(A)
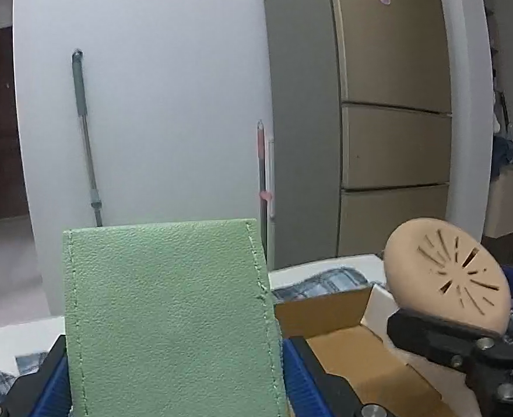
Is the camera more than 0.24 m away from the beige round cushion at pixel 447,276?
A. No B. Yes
A
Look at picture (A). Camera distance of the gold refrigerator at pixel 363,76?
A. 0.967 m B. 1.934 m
A
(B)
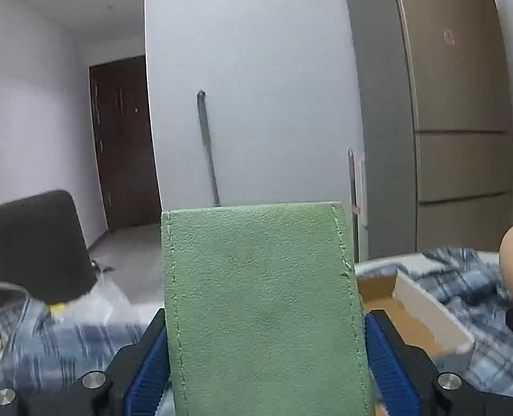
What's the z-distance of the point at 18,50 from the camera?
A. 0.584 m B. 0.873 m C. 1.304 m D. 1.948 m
D
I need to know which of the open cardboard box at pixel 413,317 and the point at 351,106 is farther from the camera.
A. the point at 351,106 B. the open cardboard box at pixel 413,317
A
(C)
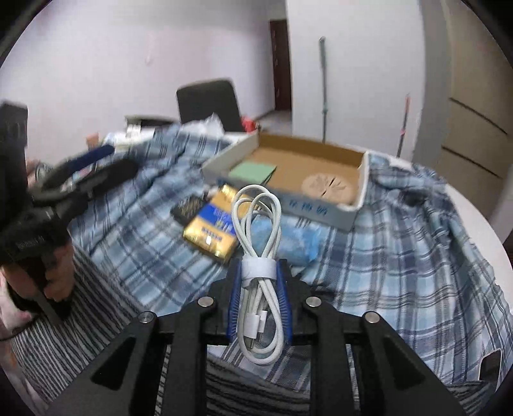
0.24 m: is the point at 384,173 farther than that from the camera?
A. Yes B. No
A
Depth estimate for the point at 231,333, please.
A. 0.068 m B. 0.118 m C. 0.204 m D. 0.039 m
A
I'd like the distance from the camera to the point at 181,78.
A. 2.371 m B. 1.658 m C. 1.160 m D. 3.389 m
B
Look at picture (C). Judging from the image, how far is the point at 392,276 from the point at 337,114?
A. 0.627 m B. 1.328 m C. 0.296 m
B
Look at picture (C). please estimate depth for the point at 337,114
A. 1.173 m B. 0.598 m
A
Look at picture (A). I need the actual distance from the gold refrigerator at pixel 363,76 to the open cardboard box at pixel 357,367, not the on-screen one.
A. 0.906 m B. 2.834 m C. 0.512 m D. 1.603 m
A
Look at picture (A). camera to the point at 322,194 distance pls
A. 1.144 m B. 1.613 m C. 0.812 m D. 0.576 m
A
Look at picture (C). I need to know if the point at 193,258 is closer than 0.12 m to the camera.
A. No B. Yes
A
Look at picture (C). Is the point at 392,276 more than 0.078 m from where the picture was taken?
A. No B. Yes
B
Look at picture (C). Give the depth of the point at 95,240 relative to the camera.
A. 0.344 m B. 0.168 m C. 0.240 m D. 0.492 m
C
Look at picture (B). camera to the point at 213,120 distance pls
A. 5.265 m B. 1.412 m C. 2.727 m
B
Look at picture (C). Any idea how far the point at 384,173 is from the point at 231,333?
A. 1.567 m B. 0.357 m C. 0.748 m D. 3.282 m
B
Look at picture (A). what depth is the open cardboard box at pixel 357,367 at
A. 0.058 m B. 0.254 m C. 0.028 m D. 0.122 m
B
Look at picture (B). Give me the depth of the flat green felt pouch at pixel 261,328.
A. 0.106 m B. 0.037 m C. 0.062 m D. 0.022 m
A
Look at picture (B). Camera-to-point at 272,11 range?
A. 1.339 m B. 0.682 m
A
